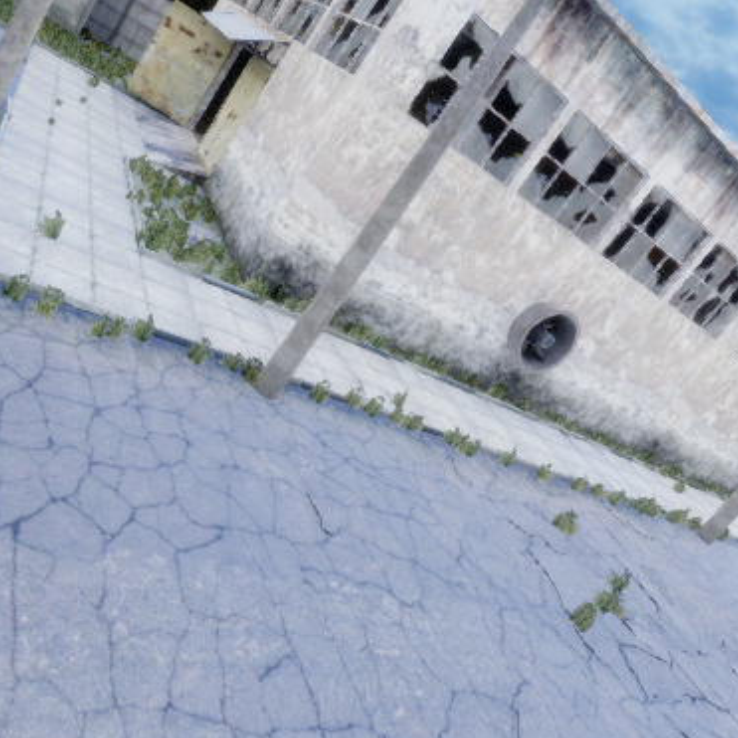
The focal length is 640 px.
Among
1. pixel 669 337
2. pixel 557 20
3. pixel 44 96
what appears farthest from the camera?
pixel 669 337

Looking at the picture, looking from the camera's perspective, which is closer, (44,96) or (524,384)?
(44,96)

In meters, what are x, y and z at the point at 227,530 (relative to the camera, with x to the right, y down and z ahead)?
(-1.70, 1.86, 8.05)

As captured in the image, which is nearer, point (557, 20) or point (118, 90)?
point (557, 20)

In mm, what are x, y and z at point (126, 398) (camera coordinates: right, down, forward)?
(-3301, 339, 8804)

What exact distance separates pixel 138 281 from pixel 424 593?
731 cm

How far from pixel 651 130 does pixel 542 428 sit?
375 inches

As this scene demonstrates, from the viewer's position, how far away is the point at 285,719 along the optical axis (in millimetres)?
6555

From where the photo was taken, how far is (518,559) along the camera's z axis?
40.1 feet

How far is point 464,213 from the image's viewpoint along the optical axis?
16.0 metres

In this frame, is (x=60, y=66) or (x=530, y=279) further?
(x=60, y=66)

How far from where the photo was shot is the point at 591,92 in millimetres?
15241

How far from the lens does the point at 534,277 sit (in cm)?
1827

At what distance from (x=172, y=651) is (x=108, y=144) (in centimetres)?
1538

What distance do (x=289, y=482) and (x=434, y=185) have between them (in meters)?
8.73

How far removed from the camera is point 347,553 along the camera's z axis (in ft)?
30.1

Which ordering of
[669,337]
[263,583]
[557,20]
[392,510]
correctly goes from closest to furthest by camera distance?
[263,583], [392,510], [557,20], [669,337]

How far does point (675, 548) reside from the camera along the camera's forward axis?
18917mm

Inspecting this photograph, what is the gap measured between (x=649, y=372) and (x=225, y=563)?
768 inches

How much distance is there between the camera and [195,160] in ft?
67.3

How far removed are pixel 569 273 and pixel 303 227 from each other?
859 cm

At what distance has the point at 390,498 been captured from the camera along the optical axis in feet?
36.6

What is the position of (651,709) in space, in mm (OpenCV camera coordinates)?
(4395, 5151, 10935)
